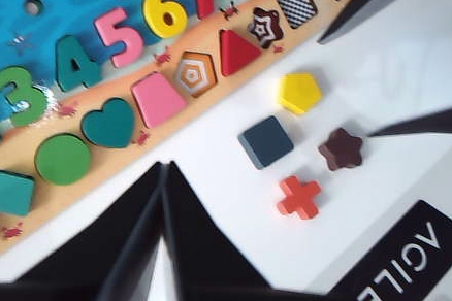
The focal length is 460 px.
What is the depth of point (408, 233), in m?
0.417
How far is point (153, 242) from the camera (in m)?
0.119
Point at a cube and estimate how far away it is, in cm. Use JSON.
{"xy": [265, 142], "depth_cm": 35.7}
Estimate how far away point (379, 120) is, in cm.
40.1
